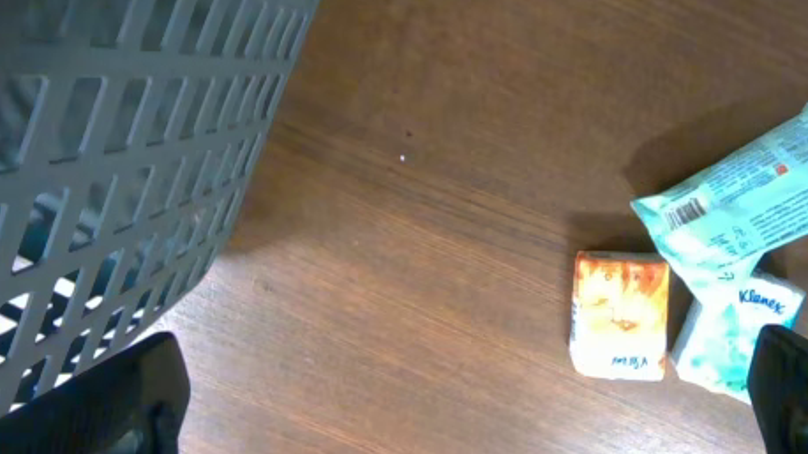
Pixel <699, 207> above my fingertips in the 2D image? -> Yes.
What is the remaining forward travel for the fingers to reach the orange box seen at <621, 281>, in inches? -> About 8.1 inches.
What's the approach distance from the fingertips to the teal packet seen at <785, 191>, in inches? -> About 8.2 inches.
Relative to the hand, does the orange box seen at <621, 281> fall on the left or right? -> Right.
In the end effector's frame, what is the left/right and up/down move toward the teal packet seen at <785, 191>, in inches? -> 6.9 inches to the right, 3.3 inches down.
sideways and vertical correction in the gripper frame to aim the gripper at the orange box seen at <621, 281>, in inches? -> 3.5 inches to the right, 5.7 inches down.
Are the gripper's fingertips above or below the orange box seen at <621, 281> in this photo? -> Below.
